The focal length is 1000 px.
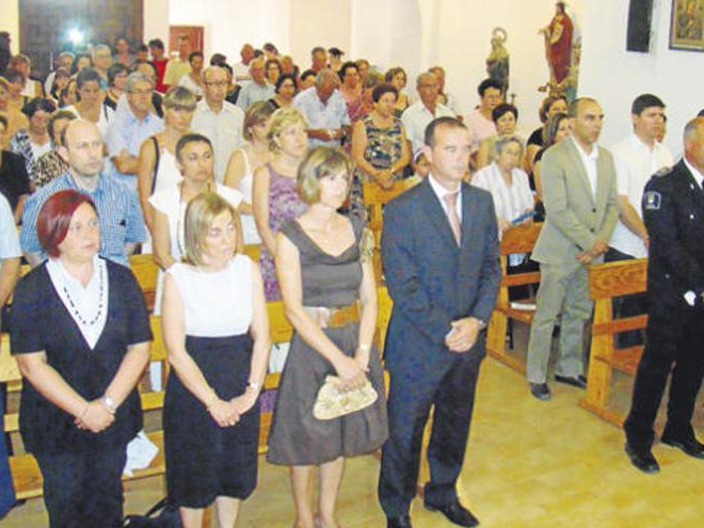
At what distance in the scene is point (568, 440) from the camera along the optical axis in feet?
16.6

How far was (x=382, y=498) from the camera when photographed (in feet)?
13.2

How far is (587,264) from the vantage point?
18.3ft

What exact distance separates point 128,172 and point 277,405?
9.65ft

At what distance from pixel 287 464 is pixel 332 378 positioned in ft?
1.18

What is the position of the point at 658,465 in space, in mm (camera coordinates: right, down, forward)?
(1469, 966, 4759)

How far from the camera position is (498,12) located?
14.3m

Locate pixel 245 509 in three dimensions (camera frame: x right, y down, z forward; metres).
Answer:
(-0.45, 1.04, 4.26)

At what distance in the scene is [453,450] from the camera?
4088mm

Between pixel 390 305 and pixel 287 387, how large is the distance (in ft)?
2.59

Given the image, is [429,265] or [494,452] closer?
[429,265]

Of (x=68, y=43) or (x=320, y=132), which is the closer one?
(x=320, y=132)

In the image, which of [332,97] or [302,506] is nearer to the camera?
[302,506]

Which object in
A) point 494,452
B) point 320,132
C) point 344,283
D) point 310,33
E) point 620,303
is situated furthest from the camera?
point 310,33

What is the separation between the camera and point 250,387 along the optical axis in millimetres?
3507

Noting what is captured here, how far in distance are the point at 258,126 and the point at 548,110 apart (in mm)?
3953

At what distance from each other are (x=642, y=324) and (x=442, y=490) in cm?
191

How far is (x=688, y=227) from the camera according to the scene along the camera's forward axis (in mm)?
4523

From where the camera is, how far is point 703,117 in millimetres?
4610

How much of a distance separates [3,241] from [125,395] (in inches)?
36.7

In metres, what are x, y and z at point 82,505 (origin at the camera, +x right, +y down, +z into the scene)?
(-0.89, 0.79, 3.32)

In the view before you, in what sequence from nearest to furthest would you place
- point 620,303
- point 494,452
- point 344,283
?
point 344,283 < point 494,452 < point 620,303

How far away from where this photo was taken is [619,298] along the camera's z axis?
6.23 metres
